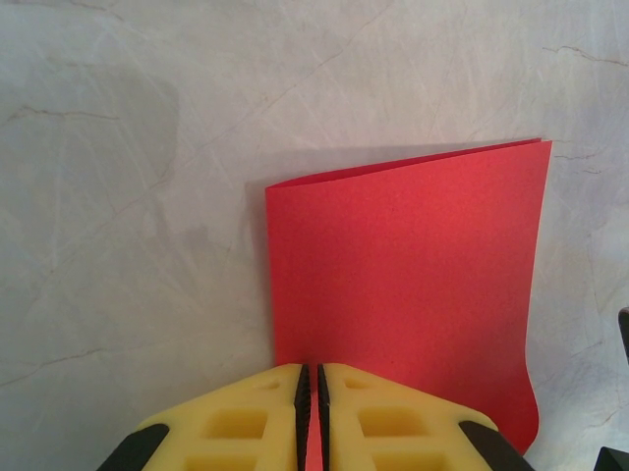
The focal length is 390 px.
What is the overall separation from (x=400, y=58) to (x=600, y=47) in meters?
0.08

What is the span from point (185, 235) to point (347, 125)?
0.136 ft

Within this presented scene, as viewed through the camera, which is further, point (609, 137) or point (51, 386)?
point (609, 137)

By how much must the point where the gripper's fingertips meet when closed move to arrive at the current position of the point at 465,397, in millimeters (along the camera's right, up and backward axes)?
(50, -17, -32)

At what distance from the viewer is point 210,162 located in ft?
0.23

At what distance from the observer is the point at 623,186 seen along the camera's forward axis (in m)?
0.15

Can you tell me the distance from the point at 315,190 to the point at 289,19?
0.03 meters

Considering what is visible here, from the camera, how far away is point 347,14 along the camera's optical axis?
7.8cm

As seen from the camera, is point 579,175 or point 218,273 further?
point 579,175

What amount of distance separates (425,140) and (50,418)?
9.7cm

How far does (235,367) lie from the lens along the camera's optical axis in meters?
0.08

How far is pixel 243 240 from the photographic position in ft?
0.26

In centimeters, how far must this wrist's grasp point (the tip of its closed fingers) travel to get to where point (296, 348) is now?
1.1

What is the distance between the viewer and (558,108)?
11.8cm

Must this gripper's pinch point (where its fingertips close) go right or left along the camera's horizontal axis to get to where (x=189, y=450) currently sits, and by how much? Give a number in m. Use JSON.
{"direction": "left", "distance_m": 0.018}

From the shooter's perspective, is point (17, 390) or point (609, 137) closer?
point (17, 390)

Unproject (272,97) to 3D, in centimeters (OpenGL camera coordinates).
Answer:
(-0.7, 2.7, -7.5)

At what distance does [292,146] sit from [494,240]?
70 millimetres

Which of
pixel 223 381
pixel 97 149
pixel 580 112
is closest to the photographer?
pixel 97 149

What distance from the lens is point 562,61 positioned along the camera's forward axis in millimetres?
114

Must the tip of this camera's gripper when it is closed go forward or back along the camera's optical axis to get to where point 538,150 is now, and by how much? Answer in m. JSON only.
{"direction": "forward", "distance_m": 0.022}

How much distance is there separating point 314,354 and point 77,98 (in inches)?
2.75

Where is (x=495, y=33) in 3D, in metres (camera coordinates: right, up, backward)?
(0.048, 0.052, -0.099)

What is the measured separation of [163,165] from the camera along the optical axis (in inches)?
2.67

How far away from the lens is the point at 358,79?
83mm

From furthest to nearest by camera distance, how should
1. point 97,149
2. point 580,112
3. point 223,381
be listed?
point 580,112
point 223,381
point 97,149

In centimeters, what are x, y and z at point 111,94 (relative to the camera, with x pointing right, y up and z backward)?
(-3.2, 2.3, -6.2)
